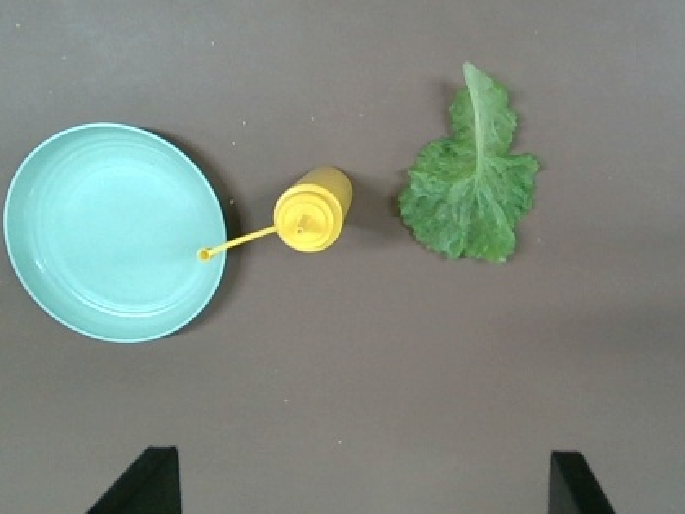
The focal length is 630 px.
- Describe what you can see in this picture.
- A turquoise plate, a yellow squeeze bottle and a green leaf lie on a plain surface, with two dark gripper fingers showing at the bottom edge.
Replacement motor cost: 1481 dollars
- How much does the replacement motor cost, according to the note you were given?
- The replacement motor costs 1481 dollars.
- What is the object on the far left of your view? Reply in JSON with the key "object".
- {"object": "plate"}
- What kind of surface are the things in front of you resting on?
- They are on a plain, greyish-brown flat surface.
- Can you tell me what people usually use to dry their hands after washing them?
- A towel
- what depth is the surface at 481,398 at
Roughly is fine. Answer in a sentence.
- It's roughly 60cm from the lens.
